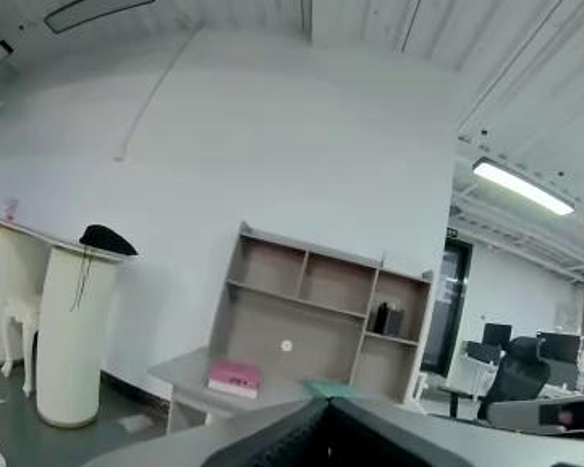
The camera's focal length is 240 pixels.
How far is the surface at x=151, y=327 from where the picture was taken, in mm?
About 1120mm.
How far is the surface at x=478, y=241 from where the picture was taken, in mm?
About 3477mm.
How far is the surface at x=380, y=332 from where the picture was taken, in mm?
About 892mm.
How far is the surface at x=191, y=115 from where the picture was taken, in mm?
About 1437mm.
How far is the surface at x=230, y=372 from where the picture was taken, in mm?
About 745mm.
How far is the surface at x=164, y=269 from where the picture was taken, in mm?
About 1193mm.
